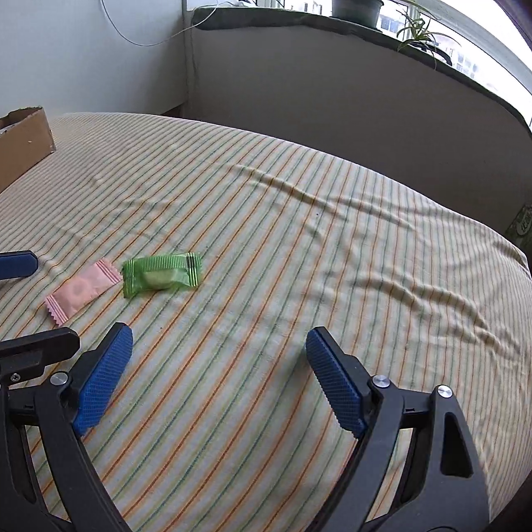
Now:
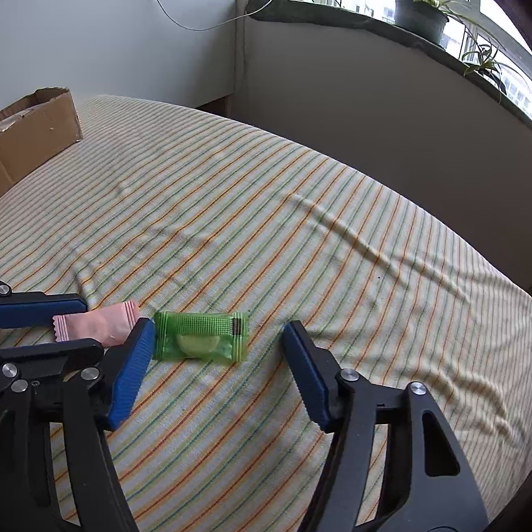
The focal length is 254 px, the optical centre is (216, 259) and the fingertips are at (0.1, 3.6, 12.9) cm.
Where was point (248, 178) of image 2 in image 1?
[198, 159]
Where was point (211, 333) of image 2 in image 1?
[171, 267]
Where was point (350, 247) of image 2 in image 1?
[288, 195]
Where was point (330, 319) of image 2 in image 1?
[277, 245]
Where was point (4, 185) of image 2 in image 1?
out of view
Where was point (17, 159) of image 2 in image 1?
[1, 171]
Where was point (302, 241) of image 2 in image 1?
[246, 195]
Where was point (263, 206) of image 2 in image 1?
[212, 176]
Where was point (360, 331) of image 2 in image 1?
[306, 253]
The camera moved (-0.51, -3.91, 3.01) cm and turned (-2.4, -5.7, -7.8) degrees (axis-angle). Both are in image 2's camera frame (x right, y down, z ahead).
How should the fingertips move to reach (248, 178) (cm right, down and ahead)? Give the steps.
In image 1: (198, 159)
Lens distortion: too large to triangulate
Depth ~ 17.9 cm
Right of the camera ~ 2.3 cm
Down from the camera ~ -5.9 cm
Offset = (right, down, depth) - fingertips = (2.3, -5.9, 17.9) - (0.1, 3.6, 12.9) = (2.2, -9.5, 5.0) cm
Between the fingers? no
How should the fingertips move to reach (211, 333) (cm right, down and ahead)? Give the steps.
In image 1: (171, 267)
Lens distortion: small
Corrected for the turn = (171, 267) rotated by (2.4, 5.7, 7.8) degrees = (197, 252)
Parallax in y = 252 - 333 = -81 px
Pixels from centre = 252 - 259 = -7 px
Depth = (focal length * move down - pixels from centre * move ahead) / parallax = (254 * (-3.91) - (-7) * 3.01) / (-81) = (-993.14 - (-21.07)) / (-81) = -972.07 / (-81) = 12.0 cm
Right of the camera = (x - centre x) * depth / focal length = (211 - 216) * 12.0 / 254 = -0.2 cm
Down from the camera = (y - centre y) * depth / focal length = (333 - 259) * 12.0 / 254 = 3.5 cm
Offset = (right, down, depth) - fingertips = (-0.2, 3.5, 12.0) - (0.1, 3.6, 12.9) = (-0.3, -0.1, -0.9) cm
Between the fingers? yes
